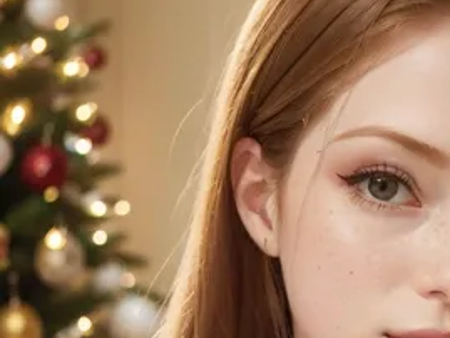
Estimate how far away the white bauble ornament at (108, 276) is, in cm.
256.8
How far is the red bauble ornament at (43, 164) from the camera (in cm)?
236.7
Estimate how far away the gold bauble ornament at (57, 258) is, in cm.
241.6
